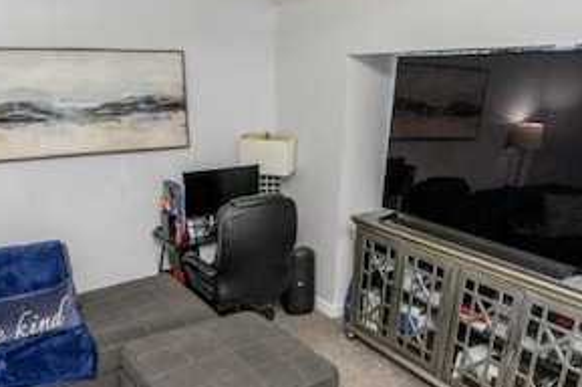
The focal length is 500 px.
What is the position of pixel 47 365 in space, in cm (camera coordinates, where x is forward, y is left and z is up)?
(228, 121, -85)

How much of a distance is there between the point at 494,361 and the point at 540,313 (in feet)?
1.27

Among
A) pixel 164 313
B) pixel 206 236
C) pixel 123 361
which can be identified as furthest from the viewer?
pixel 206 236

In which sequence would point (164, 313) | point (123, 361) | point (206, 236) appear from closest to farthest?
point (123, 361) < point (164, 313) < point (206, 236)

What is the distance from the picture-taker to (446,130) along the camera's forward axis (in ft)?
9.36

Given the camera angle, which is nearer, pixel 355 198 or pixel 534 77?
pixel 534 77

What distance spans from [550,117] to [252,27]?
227cm

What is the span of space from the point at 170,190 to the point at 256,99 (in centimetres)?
100

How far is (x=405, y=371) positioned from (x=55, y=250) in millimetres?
2209

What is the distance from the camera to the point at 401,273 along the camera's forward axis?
9.48 feet

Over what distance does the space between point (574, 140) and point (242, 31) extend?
2415 millimetres

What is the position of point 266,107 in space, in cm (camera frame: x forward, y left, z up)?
(408, 21, 63)

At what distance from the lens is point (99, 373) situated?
93.9 inches

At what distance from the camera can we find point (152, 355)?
7.40ft

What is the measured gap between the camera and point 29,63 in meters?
3.05

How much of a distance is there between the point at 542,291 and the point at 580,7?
3.76 feet

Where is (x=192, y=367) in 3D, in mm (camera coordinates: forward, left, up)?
(2149, 455, -803)

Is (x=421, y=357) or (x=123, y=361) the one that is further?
(x=421, y=357)

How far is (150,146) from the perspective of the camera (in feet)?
11.6

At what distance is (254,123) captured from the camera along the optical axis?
13.2 feet

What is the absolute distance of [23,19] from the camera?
303cm

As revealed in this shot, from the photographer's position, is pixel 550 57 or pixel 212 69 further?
pixel 212 69

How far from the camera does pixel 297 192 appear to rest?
395 cm
